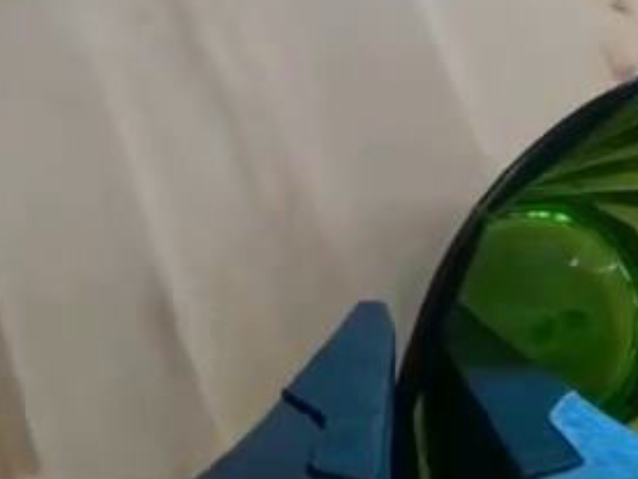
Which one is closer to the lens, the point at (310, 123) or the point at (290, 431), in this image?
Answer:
The point at (290, 431).
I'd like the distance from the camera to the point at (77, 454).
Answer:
About 0.20 m.
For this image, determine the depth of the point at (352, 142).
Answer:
About 0.21 m.
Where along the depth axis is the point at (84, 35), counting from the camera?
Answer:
About 0.21 m.
